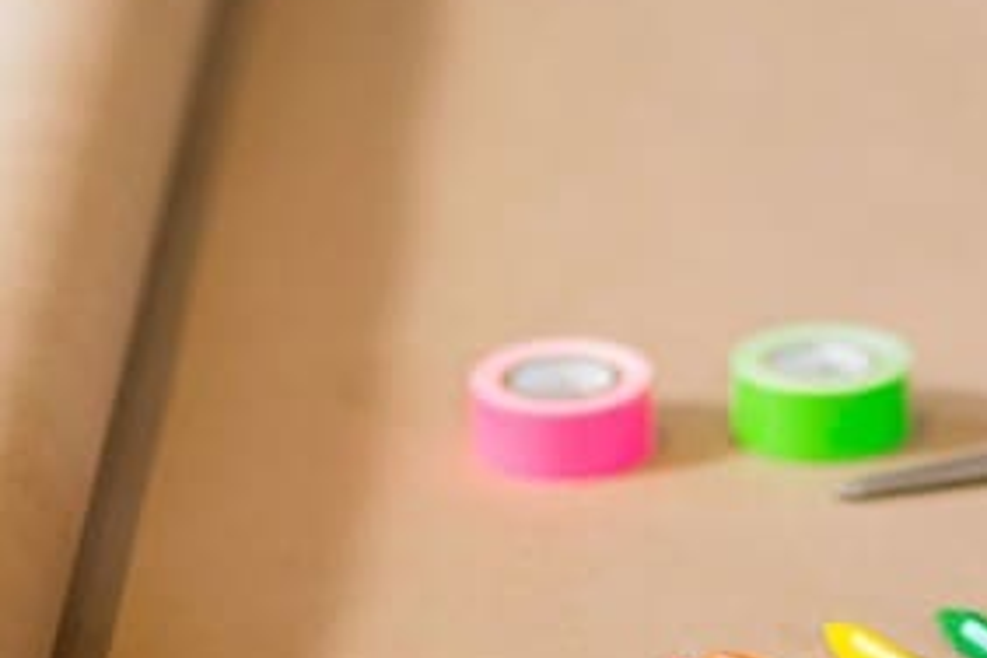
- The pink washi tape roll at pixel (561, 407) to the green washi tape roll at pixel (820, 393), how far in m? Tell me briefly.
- Best guess: 0.07 metres.
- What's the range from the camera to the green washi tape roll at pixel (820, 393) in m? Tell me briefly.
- 1.22 metres, roughly.
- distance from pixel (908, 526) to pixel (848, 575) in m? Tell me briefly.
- 0.03 metres
